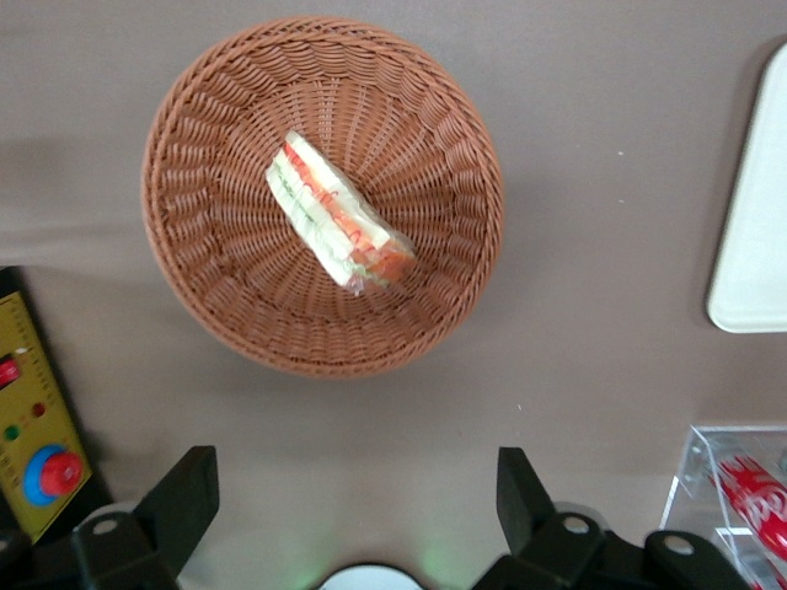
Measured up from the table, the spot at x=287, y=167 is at 4.2 centimetres.
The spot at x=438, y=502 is 0.0 centimetres above the table.
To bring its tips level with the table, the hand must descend 30.5 centimetres.
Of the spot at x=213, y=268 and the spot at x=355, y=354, the spot at x=213, y=268 is lower.
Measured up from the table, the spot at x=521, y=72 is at 0.0 centimetres.
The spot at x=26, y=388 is 5.0 centimetres above the table.
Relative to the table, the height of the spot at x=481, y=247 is 5.0 centimetres.
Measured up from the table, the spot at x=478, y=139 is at 5.2 centimetres.
